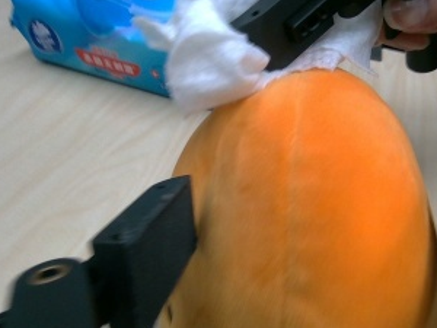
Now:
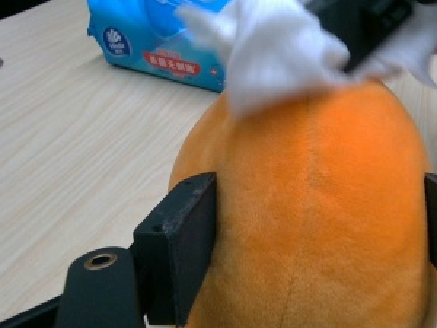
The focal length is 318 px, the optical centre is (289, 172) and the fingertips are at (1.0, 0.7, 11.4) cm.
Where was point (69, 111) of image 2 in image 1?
out of view
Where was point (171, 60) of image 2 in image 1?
[107, 59]
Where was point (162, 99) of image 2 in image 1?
[98, 101]
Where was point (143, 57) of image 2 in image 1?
[76, 54]
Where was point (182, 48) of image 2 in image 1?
[120, 48]
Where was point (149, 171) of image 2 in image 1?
[76, 181]
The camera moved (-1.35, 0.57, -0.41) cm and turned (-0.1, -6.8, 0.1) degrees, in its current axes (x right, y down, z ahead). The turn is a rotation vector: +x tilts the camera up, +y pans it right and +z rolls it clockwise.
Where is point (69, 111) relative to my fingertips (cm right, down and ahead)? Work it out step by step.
Match in image 1: out of view, so can't triangulate
Depth by eye ≈ 27.6 cm
Right of the camera ≈ -19.4 cm
Down from the camera ≈ -5.3 cm
Offset = (right, down, depth) - fingertips = (-19.4, -5.3, 27.6) - (1.0, 0.7, 11.4) = (-20.4, -6.0, 16.2) cm
Between the fingers? no
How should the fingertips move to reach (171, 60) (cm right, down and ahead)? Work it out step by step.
Match in image 1: (107, 59)
Lens distortion: small
Without the rotation = (107, 59) rotated by (0.1, 6.8, -0.1) degrees = (154, 65)
Disparity in x = 154 - 171 = -17 px
Pixels from centre = 154 - 289 = -135 px
Depth = (focal length * move right - pixels from centre * move ahead) / disparity = (318 * (-1.35) - (-135) * (-0.41)) / (-17) = (-429.3 - 55.35) / (-17) = -484.65 / (-17) = 28.5 cm
Right of the camera = (x - centre x) * depth / focal length = (171 - 289) * 28.5 / 318 = -10.6 cm
Down from the camera = (y - centre y) * depth / focal length = (60 - 172) * 28.5 / 318 = -10.0 cm
Offset = (right, down, depth) - fingertips = (-10.6, -10.0, 28.5) - (1.0, 0.7, 11.4) = (-11.6, -10.7, 17.1) cm
Between the fingers? no
